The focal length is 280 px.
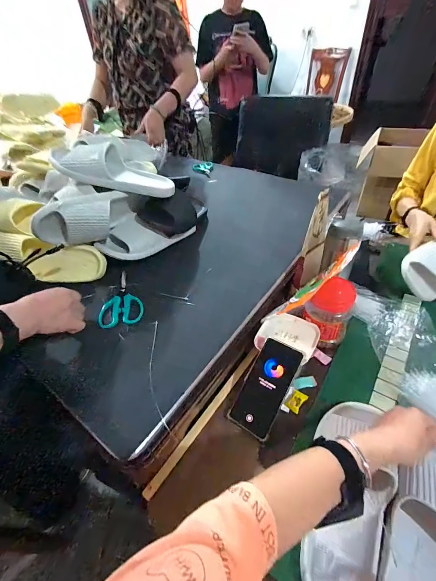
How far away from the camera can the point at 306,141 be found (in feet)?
4.978

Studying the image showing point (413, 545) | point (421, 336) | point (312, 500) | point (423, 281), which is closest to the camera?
point (312, 500)

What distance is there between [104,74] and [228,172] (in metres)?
0.823

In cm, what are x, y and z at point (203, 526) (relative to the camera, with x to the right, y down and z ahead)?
(-1.2, 19.4, 22.8)

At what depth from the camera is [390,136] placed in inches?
75.92

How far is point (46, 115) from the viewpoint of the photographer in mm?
1378

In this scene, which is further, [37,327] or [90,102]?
[90,102]

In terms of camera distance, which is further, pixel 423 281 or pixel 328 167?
pixel 328 167

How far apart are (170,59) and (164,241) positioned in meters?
0.880

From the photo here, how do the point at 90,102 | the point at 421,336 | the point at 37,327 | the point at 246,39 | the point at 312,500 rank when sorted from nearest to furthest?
the point at 312,500
the point at 37,327
the point at 421,336
the point at 90,102
the point at 246,39

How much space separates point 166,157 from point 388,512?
134.9 cm

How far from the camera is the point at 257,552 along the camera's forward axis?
0.235 metres

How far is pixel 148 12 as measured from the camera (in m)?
1.046

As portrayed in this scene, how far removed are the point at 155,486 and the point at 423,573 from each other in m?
0.359

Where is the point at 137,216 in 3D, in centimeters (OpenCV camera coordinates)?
(-19.7, -18.0, 67.4)

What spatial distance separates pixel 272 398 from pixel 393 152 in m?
2.174

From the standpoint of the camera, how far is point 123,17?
1090 millimetres

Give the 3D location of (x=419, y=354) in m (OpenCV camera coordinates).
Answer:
(0.393, 0.125, 0.539)

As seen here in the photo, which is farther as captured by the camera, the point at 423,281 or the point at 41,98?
the point at 41,98

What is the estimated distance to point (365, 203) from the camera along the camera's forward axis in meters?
2.179

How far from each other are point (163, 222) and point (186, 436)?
1.599ft

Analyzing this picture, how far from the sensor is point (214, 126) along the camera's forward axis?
5.895 feet

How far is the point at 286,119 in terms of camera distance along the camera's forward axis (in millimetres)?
1494
